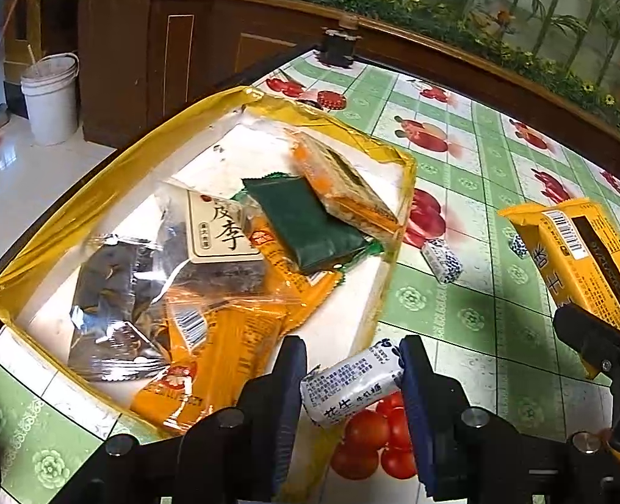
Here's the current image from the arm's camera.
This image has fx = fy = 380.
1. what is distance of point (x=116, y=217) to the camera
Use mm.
237 mm.
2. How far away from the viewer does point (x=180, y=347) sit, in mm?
172 mm.
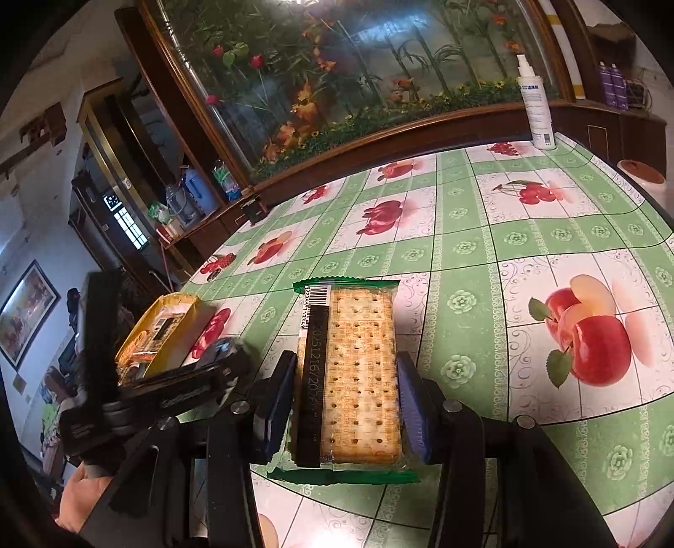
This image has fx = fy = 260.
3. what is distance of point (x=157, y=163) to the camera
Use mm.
1636 mm.
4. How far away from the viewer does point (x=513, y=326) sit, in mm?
143 mm.
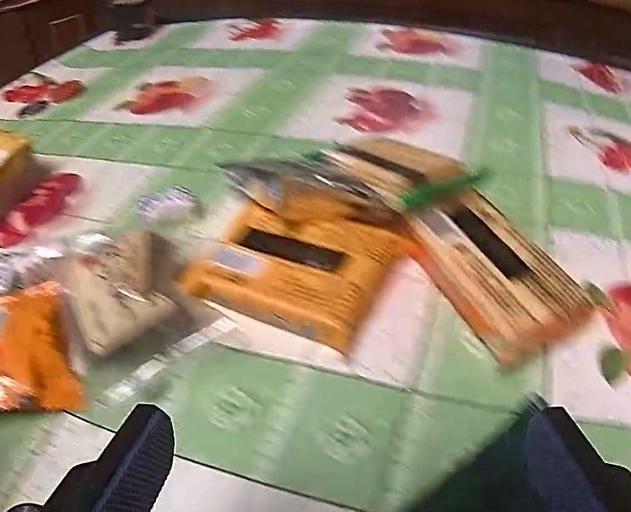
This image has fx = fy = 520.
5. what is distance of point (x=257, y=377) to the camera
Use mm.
220 mm.
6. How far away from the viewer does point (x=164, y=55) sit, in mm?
559 mm.
